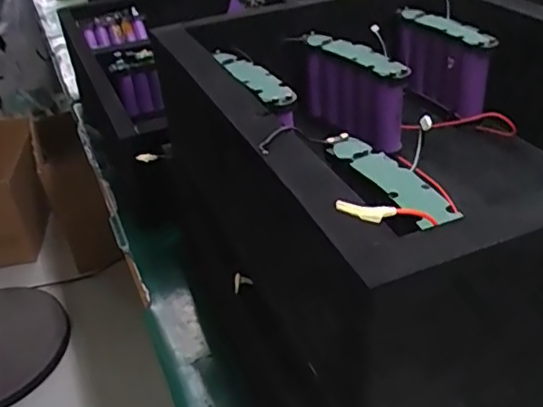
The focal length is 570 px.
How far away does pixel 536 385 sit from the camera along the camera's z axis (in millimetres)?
298

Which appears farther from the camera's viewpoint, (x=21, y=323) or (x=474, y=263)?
(x=21, y=323)

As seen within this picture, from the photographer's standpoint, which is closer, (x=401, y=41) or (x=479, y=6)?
(x=479, y=6)

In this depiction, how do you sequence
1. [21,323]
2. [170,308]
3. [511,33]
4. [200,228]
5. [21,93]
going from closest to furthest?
1. [511,33]
2. [170,308]
3. [200,228]
4. [21,323]
5. [21,93]

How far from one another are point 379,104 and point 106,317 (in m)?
1.127

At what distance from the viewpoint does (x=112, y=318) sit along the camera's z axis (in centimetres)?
138.9

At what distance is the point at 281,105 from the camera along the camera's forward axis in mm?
387

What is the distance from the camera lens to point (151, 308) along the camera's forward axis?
0.516 metres

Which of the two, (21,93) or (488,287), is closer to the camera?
(488,287)

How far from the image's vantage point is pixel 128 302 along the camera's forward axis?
4.568 feet

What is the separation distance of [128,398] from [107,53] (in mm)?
1056

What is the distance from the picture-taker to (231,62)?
1.476 feet

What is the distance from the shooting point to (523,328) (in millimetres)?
258

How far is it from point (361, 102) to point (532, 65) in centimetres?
13.4

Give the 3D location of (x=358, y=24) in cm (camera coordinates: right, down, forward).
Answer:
(8.0, -16.4, 52.6)

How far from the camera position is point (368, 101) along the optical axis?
17.79 inches

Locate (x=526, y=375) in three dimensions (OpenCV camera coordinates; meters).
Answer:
(0.127, 0.086, 0.285)

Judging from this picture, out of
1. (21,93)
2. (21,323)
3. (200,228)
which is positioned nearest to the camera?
(200,228)

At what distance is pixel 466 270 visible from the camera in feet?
0.730

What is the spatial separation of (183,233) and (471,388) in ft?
1.240

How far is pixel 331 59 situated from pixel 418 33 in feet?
0.346

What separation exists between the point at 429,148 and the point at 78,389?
1.235 metres

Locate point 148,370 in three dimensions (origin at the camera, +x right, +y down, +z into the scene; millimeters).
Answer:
(-316, 432, 1475)
